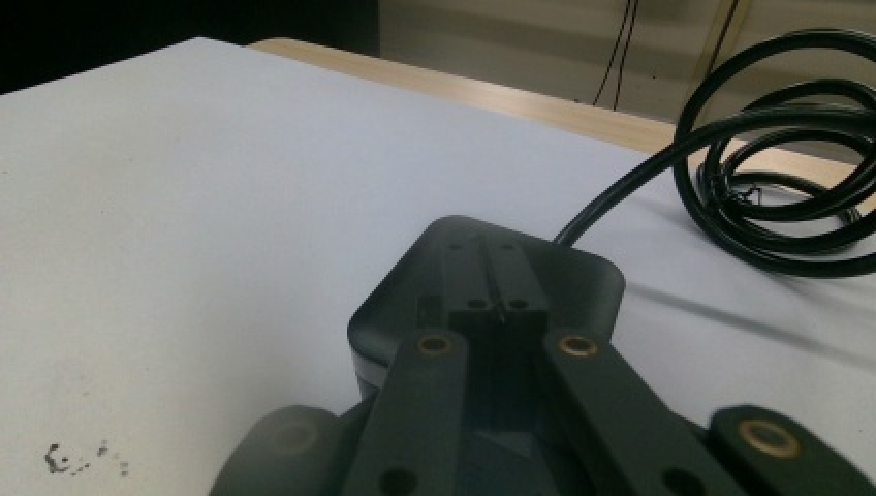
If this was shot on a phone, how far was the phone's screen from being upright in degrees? Roughly 41 deg
